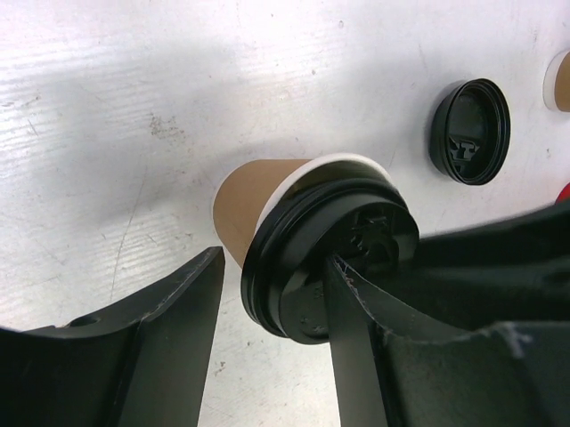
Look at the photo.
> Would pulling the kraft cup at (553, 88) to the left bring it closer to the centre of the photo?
Yes
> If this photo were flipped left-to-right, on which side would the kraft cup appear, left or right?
Left
